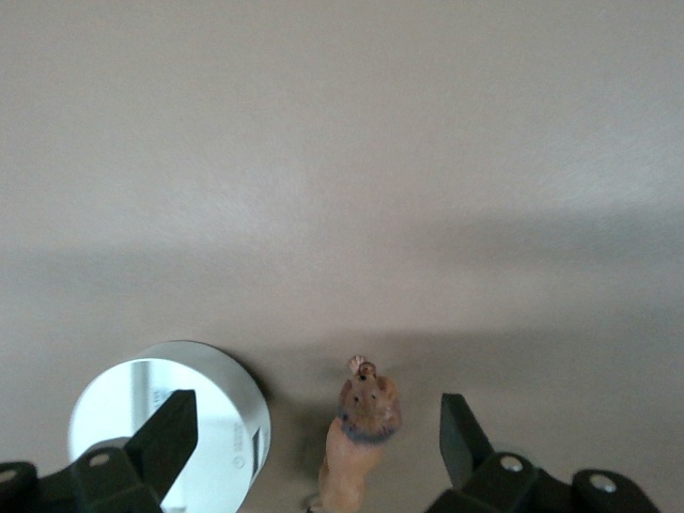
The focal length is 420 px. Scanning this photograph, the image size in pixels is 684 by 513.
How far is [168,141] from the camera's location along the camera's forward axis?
0.267m

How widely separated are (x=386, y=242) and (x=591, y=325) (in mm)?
132

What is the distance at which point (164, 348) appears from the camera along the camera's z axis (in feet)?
0.866

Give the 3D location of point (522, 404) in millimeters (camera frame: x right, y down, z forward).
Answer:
(109, 89, 255)

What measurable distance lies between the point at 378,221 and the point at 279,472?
18.2cm

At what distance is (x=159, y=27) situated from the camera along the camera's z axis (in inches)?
10.26

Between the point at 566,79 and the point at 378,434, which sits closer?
the point at 378,434

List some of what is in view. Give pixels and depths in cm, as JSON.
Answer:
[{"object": "lion statue", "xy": [361, 433], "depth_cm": 19.2}]

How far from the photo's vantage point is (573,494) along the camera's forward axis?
0.320 feet

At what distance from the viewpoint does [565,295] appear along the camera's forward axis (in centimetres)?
24.6

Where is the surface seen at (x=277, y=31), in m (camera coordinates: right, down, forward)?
(-0.042, -0.141, 0.252)

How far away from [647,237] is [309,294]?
0.202 metres

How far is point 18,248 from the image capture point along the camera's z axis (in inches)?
11.33

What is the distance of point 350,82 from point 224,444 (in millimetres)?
230

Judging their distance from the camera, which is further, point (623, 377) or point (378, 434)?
point (623, 377)

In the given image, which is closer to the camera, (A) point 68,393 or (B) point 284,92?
(B) point 284,92

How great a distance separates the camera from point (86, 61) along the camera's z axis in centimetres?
26.9

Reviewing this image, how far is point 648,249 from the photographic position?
0.238 metres
